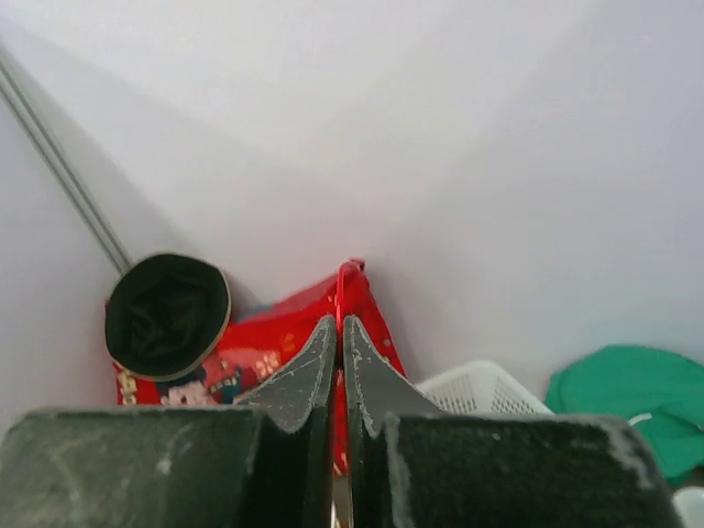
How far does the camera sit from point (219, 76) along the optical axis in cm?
69.2

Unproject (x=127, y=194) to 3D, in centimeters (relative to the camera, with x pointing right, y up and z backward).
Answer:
(-46.1, 15.1, -87.9)

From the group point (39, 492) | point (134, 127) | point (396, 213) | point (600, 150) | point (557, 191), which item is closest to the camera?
point (39, 492)

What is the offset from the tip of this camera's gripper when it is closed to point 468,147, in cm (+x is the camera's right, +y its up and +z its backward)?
(17.8, 20.0, -49.6)

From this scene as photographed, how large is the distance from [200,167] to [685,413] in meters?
0.866

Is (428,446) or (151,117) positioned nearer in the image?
(428,446)

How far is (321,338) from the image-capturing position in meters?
0.119

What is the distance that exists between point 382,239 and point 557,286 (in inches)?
12.10

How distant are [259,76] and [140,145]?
293 mm

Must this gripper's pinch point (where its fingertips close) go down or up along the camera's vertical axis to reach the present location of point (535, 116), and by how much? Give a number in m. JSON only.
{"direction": "up", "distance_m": 0.231}

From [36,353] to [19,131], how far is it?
1.353ft

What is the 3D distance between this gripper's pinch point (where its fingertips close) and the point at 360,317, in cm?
61.4

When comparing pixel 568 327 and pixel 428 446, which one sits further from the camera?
pixel 568 327

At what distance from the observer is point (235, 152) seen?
0.758 metres

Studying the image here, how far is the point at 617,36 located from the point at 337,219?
476 mm

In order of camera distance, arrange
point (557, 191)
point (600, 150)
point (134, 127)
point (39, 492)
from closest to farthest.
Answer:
1. point (39, 492)
2. point (600, 150)
3. point (557, 191)
4. point (134, 127)

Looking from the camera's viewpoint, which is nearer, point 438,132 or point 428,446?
point 428,446

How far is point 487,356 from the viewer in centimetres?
84.5

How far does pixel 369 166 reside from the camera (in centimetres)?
70.4

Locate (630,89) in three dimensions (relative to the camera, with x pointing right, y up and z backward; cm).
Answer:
(35.9, 22.9, -54.8)

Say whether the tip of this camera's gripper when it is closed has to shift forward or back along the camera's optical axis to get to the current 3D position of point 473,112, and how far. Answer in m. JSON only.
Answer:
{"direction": "forward", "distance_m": 0.468}

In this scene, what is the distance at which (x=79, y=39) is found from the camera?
724mm

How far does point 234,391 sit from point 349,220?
1.223 feet

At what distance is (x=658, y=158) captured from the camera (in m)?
0.579

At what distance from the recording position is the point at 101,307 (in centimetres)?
91.7

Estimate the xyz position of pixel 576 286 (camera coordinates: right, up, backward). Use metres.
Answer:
(0.375, -0.032, -0.714)

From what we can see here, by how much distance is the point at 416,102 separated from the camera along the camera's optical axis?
24.90 inches
